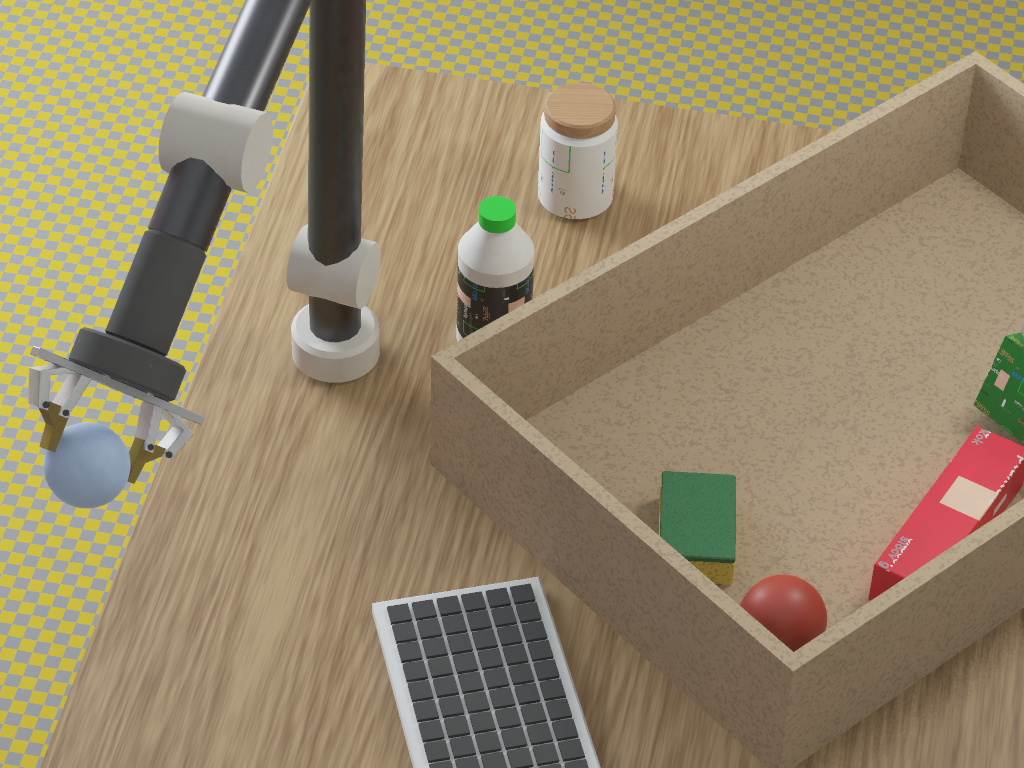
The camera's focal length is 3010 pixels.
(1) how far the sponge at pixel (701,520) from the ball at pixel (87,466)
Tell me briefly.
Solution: It comes to 0.6 m.
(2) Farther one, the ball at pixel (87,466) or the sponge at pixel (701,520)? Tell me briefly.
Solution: It's the sponge.
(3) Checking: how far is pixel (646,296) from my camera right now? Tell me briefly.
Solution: The depth is 2.4 m.
